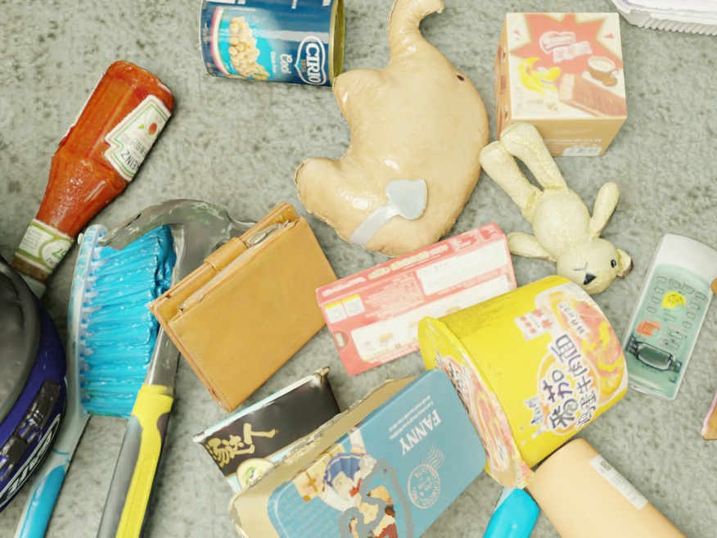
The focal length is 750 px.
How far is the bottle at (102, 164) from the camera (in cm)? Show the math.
Edges: (154, 74), (23, 277)
Actual size: about 19.6 cm
Size in the image = sqrt((154 - 23)^2 + (277 - 74)^2) = 242 px
Depth = focal length * actual size / size in the image = 750 * 19.6 / 242 = 60.7 cm
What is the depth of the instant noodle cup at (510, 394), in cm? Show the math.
Edges: (423, 317), (524, 487)
Actual size: about 14.7 cm
Size in the image = sqrt((524 - 423)^2 + (487 - 317)^2) = 198 px
Depth = focal length * actual size / size in the image = 750 * 14.7 / 198 = 55.7 cm
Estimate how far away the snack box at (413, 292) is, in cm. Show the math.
Edges: (328, 330), (511, 259)
Actual size: about 15.6 cm
Size in the image = sqrt((511 - 328)^2 + (330 - 259)^2) = 196 px
Depth = focal length * actual size / size in the image = 750 * 15.6 / 196 = 59.7 cm
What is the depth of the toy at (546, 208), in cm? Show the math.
Edges: (478, 159), (632, 267)
Actual size: about 15.0 cm
Size in the image = sqrt((632 - 478)^2 + (267 - 159)^2) = 188 px
Depth = focal length * actual size / size in the image = 750 * 15.0 / 188 = 59.8 cm
